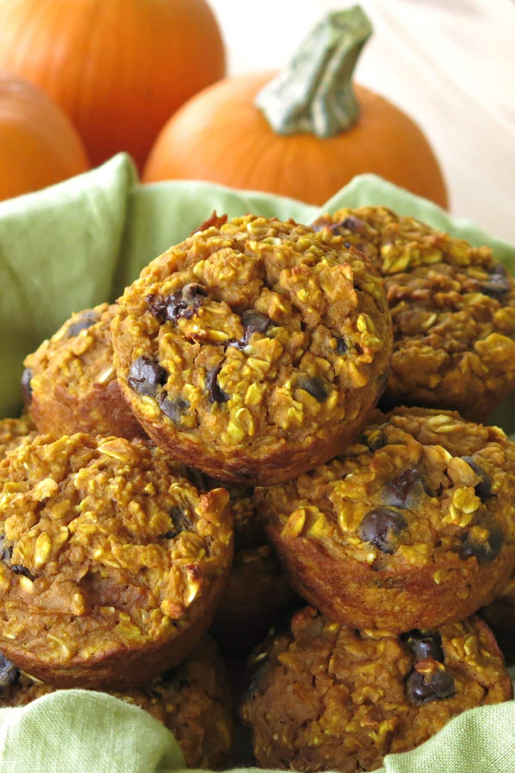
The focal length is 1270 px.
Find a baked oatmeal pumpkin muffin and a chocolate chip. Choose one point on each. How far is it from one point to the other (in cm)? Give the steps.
Baked oatmeal pumpkin muffin: at (252, 347), depth: about 29.5 cm
Chocolate chip: at (177, 304), depth: about 30.2 cm
Offset across the image: about 2.1 cm
Depth offset = 30.2 - 29.5 = 0.7 cm
Total distance = sqrt(offset across the image^2 + depth offset^2) = sqrt(2.1^2 + 0.7^2) = 2.2 cm
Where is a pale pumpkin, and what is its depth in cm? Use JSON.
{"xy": [299, 128], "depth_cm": 55.9}
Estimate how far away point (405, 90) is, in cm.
74.8
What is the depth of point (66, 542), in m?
0.299
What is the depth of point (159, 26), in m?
0.620
